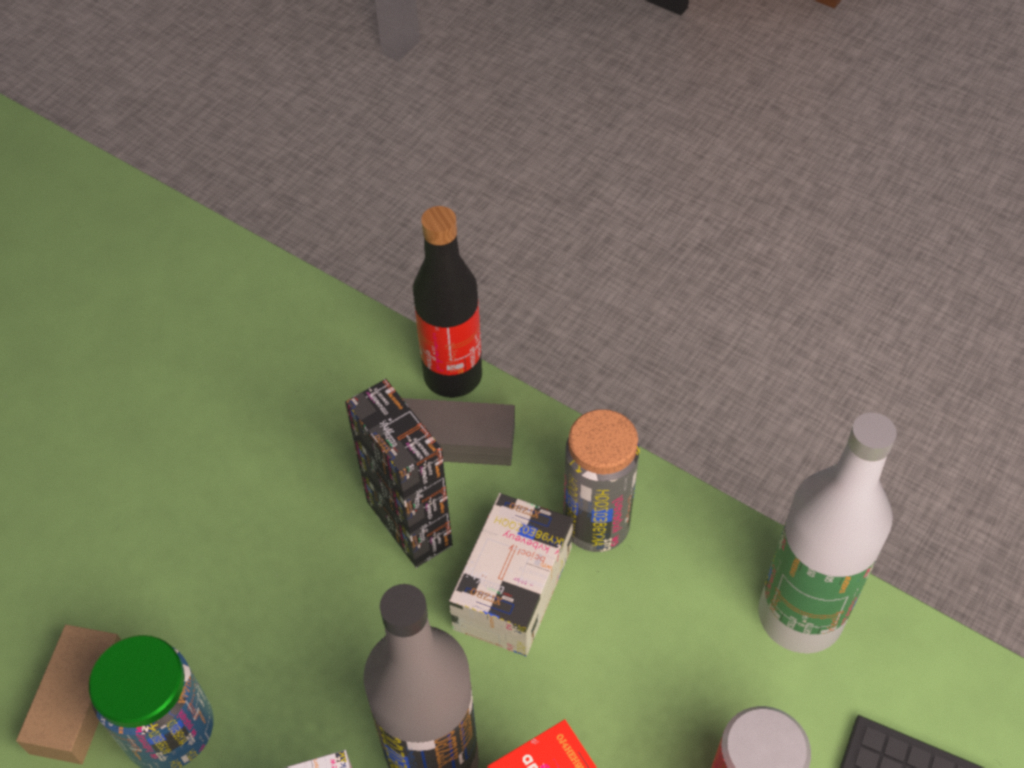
Along the camera's viewing axis, the bottle located at [830, 543] is 97 centimeters out.
The actual distance between pixel [201, 169] and the bottle located at [830, 543] is close to 187 centimeters.
Straight-line distance, pixel [877, 44] to the jar located at [151, 702]: 225 centimeters.
The scene depth at the box located at [66, 698] is 107 centimeters.
The estimated distance from the box located at [66, 698] to pixel [139, 109] is 182 centimeters.
